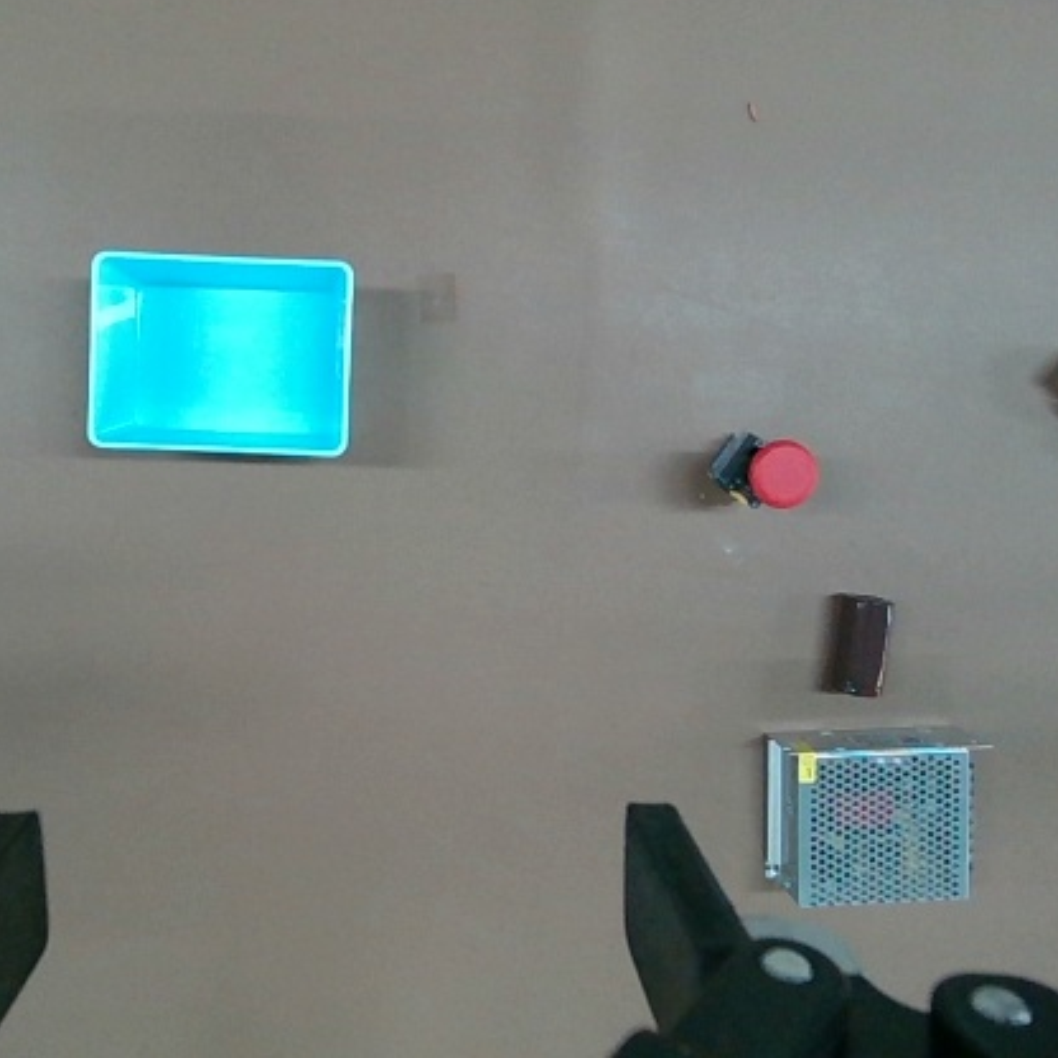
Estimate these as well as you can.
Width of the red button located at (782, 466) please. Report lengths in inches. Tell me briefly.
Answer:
It's about 1.5 inches across.
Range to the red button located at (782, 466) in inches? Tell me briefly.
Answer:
About 21.7 inches from the camera.
